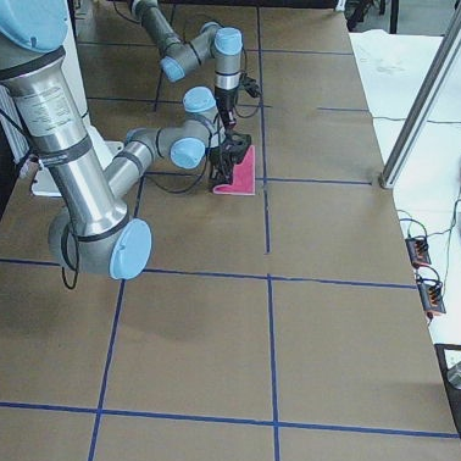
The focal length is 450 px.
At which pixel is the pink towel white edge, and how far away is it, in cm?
(244, 183), 144.6 cm
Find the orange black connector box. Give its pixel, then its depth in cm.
(417, 246), 138.0 cm
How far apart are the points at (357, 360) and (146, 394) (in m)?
0.518
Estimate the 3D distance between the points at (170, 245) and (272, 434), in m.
0.591
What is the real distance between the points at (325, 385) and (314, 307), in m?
0.219
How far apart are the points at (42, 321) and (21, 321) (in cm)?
5.4
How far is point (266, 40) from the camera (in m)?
1.984
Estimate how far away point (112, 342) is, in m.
1.126
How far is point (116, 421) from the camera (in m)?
1.008
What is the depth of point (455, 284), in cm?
135.0
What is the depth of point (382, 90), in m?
1.943
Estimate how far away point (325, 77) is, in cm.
181.4
